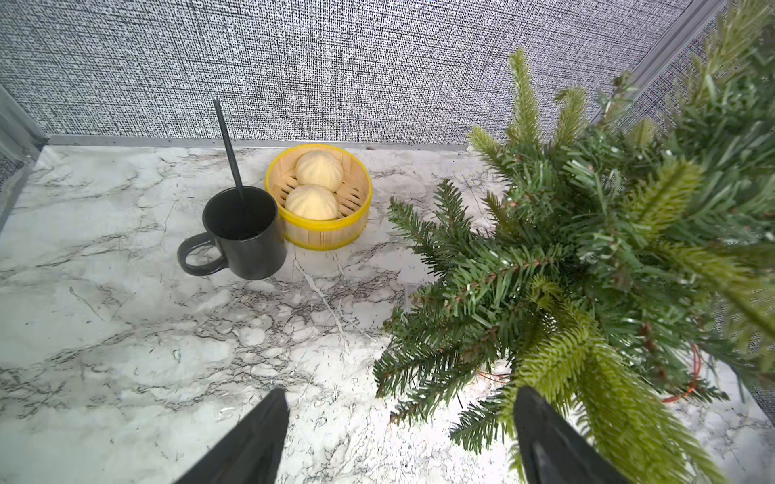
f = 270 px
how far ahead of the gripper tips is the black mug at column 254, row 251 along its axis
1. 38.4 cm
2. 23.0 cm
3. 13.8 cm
2
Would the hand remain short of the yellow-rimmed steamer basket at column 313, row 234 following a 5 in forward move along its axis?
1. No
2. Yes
2
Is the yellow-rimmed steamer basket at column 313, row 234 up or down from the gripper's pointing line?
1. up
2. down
2
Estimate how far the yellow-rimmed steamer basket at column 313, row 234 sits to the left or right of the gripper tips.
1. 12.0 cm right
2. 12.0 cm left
2
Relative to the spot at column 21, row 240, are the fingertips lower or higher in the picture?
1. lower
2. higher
1
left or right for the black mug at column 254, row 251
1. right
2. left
2
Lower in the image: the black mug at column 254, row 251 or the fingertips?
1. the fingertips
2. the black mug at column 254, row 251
1
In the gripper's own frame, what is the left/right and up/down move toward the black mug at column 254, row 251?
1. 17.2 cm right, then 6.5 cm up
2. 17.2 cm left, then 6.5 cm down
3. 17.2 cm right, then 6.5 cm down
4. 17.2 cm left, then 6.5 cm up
2
